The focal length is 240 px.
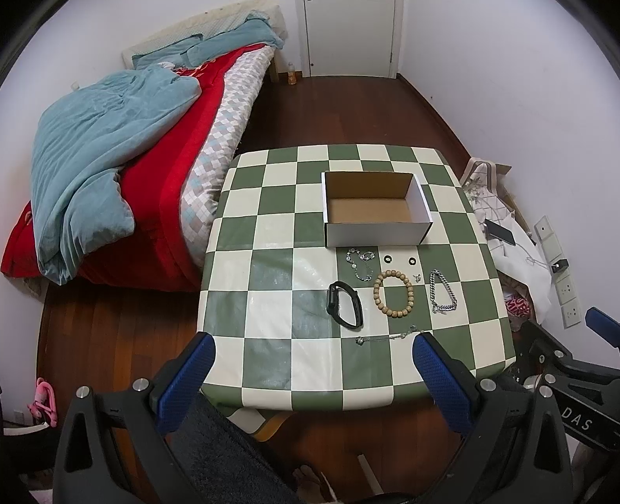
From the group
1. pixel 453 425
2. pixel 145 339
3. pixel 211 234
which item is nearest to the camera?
pixel 453 425

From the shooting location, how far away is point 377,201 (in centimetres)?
45.5

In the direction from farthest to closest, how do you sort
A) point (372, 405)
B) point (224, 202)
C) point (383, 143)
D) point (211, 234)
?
point (383, 143) > point (224, 202) > point (211, 234) > point (372, 405)

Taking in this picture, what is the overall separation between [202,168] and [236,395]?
1.640 ft

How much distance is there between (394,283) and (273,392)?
0.827 feet

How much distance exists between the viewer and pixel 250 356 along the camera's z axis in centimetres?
32.6

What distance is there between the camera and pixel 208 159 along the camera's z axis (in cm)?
55.2

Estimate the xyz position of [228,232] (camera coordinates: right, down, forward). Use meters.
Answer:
(-0.155, -0.037, 0.441)

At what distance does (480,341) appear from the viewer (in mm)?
305

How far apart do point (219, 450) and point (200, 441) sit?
0.108 feet

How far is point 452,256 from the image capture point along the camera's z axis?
386mm

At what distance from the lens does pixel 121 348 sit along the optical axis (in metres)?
0.74

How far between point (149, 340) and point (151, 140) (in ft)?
2.42

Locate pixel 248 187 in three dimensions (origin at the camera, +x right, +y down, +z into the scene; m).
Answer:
(-0.133, -0.142, 0.499)

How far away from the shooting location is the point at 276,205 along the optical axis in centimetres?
46.6

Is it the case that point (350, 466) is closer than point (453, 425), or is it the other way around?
point (453, 425)

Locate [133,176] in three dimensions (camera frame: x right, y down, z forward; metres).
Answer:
(-0.466, -0.206, 0.489)

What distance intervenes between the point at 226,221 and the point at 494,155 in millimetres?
1209

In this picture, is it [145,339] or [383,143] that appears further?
[383,143]

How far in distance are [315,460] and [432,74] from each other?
2.22 meters

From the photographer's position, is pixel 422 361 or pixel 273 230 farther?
pixel 273 230

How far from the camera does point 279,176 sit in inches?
20.00

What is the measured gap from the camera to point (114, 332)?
77.1 cm
